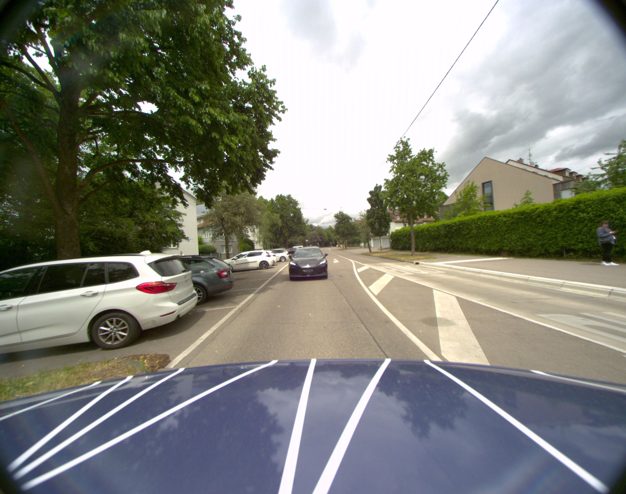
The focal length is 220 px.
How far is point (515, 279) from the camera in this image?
775 centimetres

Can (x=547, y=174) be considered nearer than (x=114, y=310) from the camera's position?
No

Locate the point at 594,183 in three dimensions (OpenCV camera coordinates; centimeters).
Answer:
(2129, -504, 1671)

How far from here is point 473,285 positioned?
311 inches

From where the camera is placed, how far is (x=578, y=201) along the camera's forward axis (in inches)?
384

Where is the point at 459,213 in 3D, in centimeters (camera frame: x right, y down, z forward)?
(1601, -401, 2424)

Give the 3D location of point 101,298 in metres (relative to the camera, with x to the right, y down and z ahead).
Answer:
(-3.51, 0.81, 3.63)

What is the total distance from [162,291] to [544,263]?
1547cm

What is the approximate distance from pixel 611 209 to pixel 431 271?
685 cm

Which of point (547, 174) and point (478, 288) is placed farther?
point (547, 174)

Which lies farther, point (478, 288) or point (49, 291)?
point (478, 288)

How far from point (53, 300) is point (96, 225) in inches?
507

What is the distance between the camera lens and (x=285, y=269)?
16004 millimetres

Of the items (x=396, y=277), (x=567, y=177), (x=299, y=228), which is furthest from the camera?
(x=299, y=228)

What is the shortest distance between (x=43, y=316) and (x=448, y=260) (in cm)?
1796

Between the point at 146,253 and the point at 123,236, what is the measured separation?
11.8 ft

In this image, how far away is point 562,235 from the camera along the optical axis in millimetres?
10537

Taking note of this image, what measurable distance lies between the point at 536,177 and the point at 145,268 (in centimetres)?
3753

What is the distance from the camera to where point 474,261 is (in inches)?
529

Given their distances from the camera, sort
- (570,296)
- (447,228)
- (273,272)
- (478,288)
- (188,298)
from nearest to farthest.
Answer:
(188,298)
(570,296)
(478,288)
(273,272)
(447,228)

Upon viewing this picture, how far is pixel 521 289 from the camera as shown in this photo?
702 cm

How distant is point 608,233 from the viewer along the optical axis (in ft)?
27.1

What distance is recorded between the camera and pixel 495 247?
1443cm
